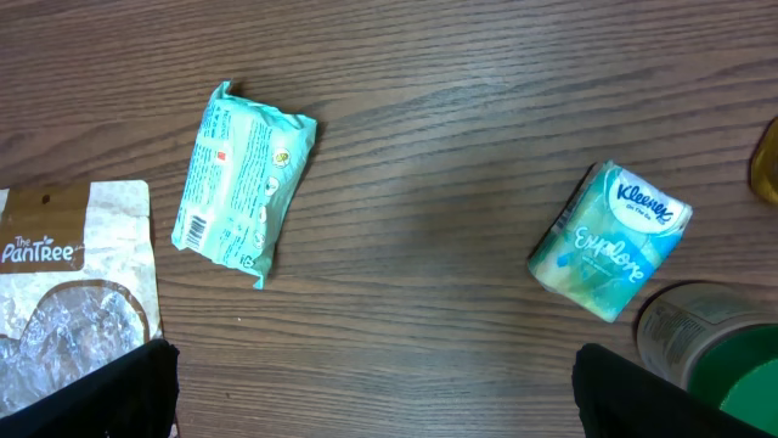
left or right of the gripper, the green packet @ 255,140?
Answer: left
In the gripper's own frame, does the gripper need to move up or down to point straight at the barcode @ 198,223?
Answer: down
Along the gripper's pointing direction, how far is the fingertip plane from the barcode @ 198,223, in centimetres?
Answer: 16.7
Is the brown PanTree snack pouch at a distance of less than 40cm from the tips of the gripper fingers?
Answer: yes
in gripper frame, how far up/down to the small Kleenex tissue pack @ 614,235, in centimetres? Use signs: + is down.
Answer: 2.5
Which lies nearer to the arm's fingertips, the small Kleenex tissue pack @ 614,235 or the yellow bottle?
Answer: small Kleenex tissue pack
